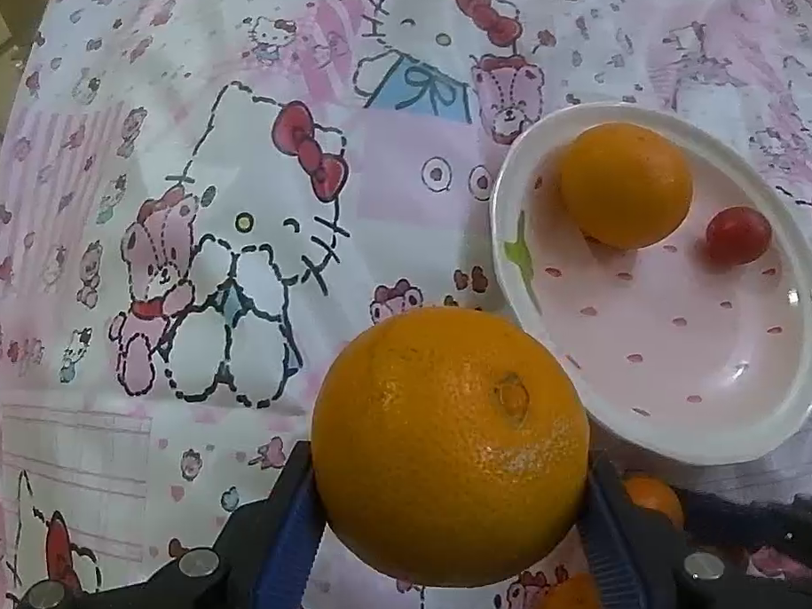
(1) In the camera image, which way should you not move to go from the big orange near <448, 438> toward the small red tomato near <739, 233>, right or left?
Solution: left
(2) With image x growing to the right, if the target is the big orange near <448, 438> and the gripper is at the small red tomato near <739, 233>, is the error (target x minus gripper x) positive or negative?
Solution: negative
